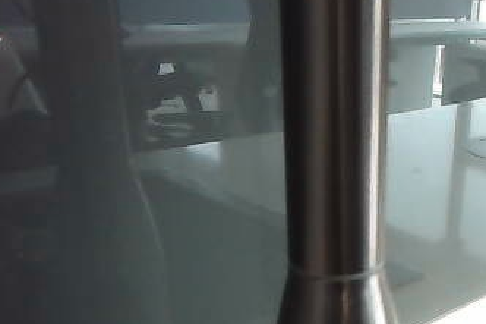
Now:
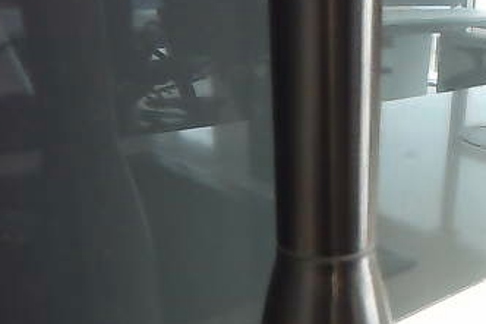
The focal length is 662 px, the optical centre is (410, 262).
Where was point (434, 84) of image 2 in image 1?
[438, 96]
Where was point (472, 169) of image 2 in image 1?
[477, 180]
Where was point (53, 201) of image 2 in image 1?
[65, 218]
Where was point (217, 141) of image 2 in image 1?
[224, 156]
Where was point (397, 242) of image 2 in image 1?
[405, 254]
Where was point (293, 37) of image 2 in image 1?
[304, 57]
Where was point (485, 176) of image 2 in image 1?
out of view
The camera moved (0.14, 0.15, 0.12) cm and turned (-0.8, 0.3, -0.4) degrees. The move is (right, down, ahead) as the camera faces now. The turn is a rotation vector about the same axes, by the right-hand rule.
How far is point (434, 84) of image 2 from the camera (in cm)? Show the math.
Same point in image 1: (438, 96)
Lens distortion: small
Corrected for the turn = (438, 96) rotated by (0.8, -0.3, 0.4) degrees = (436, 86)
Disparity in x = 436 − 434 = 2 px, too small to triangulate
Depth by eye ≈ 28.8 cm
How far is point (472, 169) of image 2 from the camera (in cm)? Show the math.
Same point in image 1: (477, 180)
Lens distortion: small
Corrected for the turn = (477, 180) rotated by (0.8, -0.3, 0.4) degrees = (474, 171)
Disparity in x = 474 − 472 = 2 px, too small to triangulate
Depth by eye ≈ 32.9 cm
